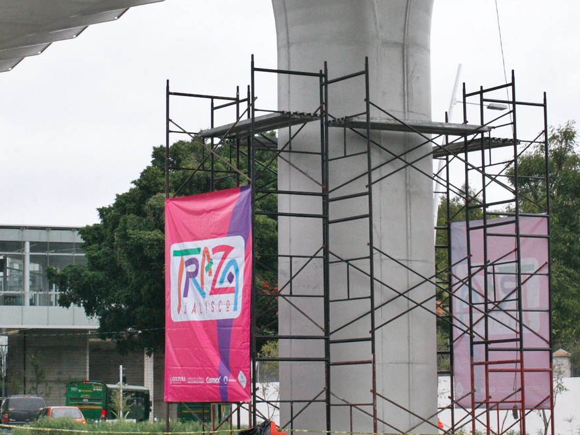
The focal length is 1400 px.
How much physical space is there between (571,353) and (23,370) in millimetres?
39437

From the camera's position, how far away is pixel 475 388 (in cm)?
2235

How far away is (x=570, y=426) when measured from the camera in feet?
133

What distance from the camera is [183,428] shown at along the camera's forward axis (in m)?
28.1

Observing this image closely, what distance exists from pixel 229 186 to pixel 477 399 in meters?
27.7

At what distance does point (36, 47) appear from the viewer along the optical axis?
3382 centimetres

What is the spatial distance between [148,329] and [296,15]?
39.0 metres

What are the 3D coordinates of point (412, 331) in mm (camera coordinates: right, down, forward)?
(1735, 1596, 19933)

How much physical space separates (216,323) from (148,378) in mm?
49748

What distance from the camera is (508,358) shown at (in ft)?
86.7

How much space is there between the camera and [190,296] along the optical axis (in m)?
20.6

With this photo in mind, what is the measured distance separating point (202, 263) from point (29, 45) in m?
14.7

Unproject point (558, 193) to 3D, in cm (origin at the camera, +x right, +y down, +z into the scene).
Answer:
(900, -79, 4702)

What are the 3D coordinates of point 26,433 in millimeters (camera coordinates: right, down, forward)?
(-6024, 4919, 32484)

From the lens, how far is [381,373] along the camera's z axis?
64.4ft

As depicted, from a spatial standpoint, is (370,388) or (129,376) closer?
(370,388)

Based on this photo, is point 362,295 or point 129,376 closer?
point 362,295

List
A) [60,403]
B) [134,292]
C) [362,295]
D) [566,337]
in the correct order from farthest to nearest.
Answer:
[60,403] > [134,292] > [566,337] > [362,295]

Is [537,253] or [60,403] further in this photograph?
[60,403]

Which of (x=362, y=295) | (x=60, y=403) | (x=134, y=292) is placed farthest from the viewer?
(x=60, y=403)

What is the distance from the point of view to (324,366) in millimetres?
19305

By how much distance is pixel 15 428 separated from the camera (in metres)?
34.7

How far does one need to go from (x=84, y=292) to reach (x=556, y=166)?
71.3ft
